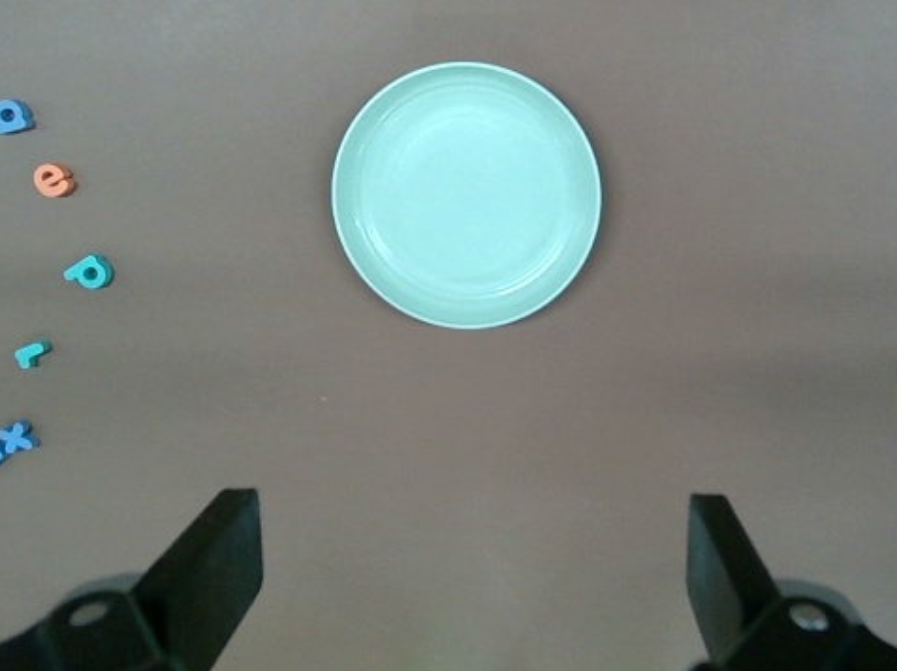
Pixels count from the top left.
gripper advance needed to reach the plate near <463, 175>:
40 centimeters
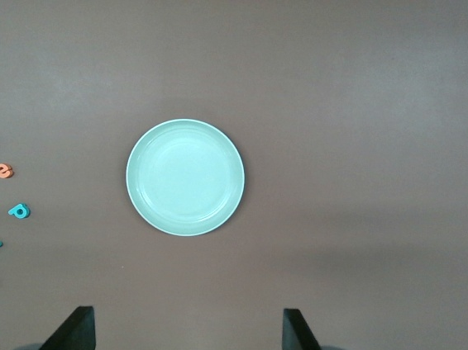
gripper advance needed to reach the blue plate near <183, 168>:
40 centimeters
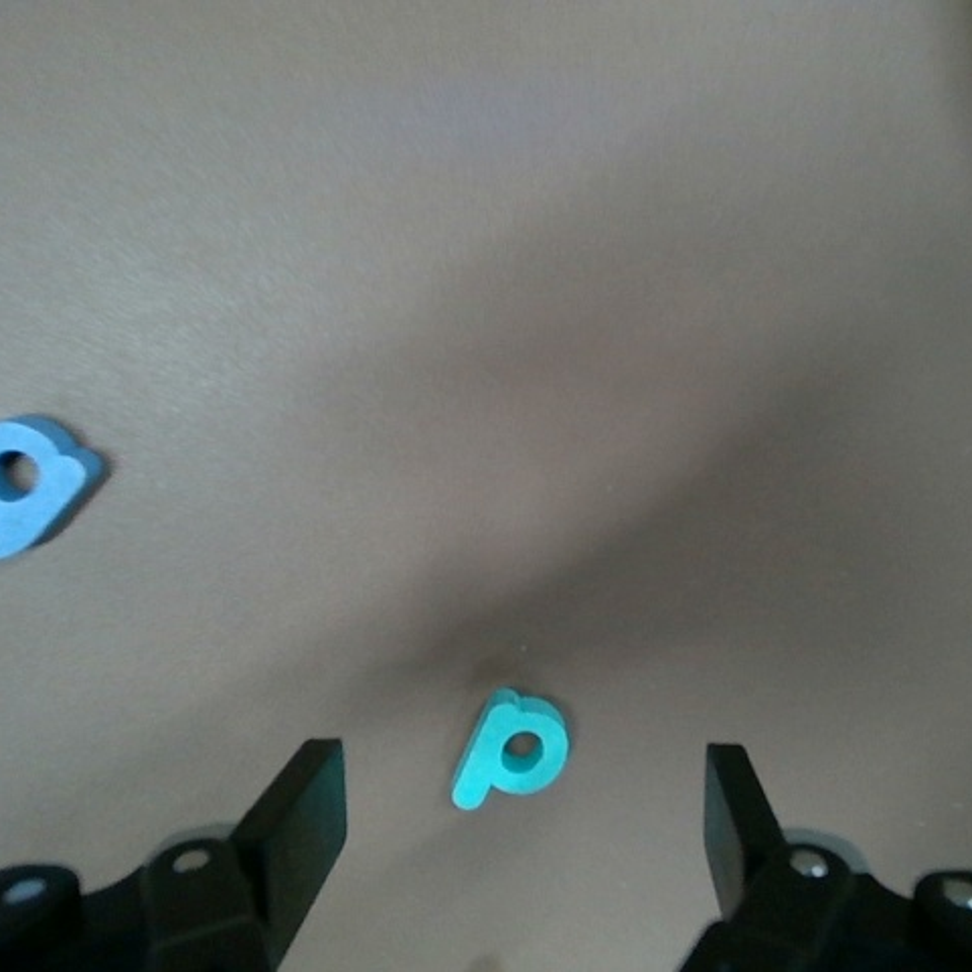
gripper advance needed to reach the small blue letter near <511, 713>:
4 centimeters
